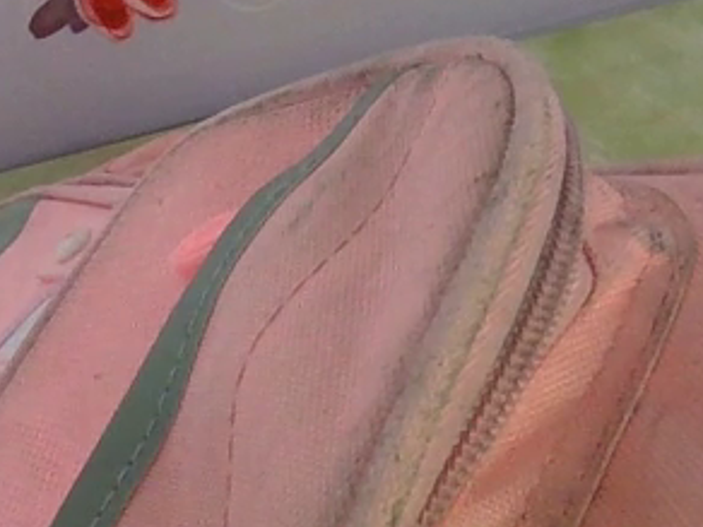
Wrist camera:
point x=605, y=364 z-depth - 0.121 m.
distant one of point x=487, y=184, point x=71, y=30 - Point x=71, y=30.
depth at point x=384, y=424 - 0.093 m.
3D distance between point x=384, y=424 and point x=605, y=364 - 0.040 m.
